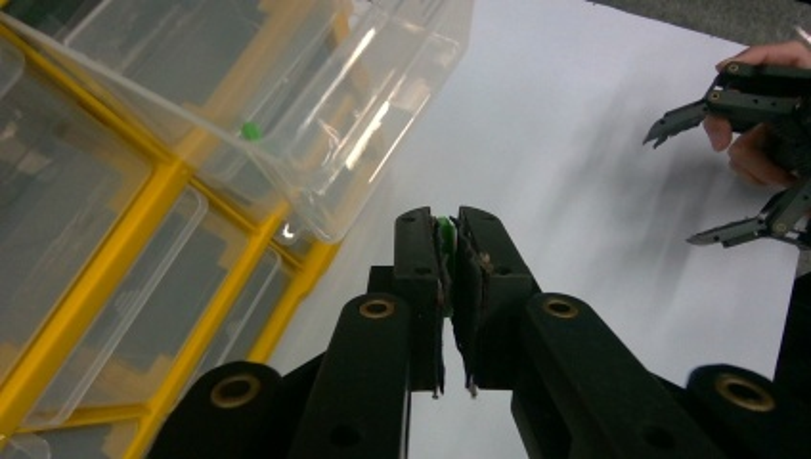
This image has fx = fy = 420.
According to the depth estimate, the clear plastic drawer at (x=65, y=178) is 14.8 centimetres from the camera.
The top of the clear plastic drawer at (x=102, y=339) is 19.7 centimetres above the work surface.
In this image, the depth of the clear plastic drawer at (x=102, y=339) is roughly 18.0 centimetres.
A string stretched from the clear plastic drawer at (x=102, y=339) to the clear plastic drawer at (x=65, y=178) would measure 7.4 centimetres.
